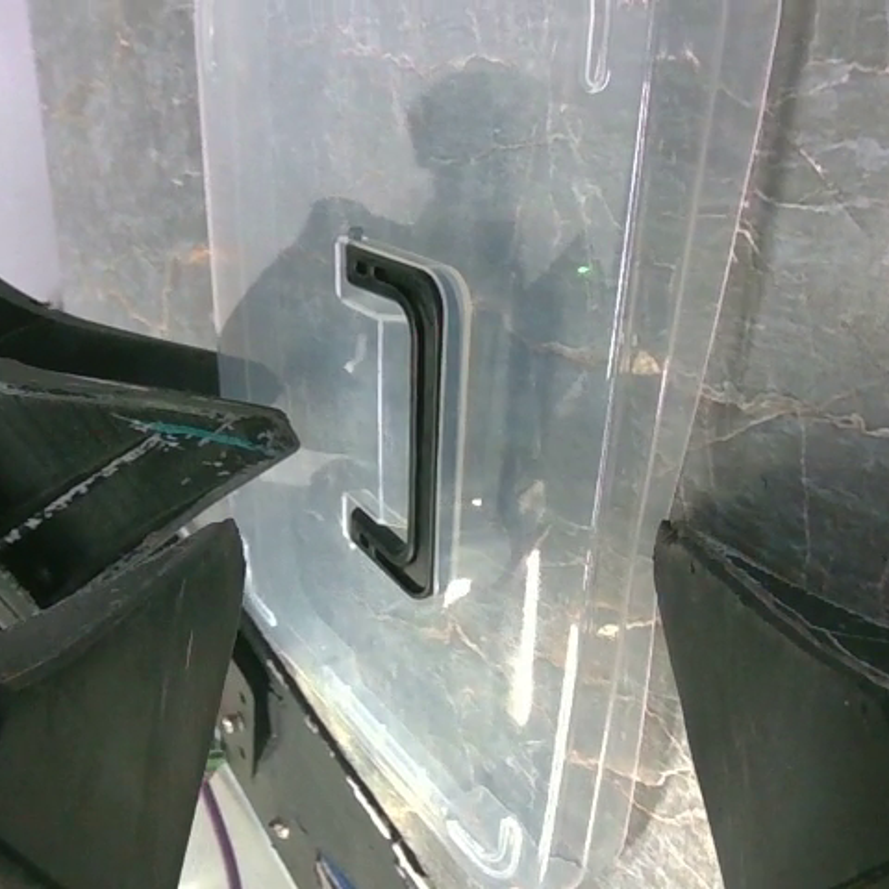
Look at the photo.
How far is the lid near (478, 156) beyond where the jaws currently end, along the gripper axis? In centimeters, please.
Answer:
7.7 centimeters.
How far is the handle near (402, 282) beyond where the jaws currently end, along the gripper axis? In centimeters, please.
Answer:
7.9 centimeters.
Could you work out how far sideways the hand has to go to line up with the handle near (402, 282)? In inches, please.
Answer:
0.5 inches to the left.
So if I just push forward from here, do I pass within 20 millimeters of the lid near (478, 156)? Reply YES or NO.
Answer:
NO.
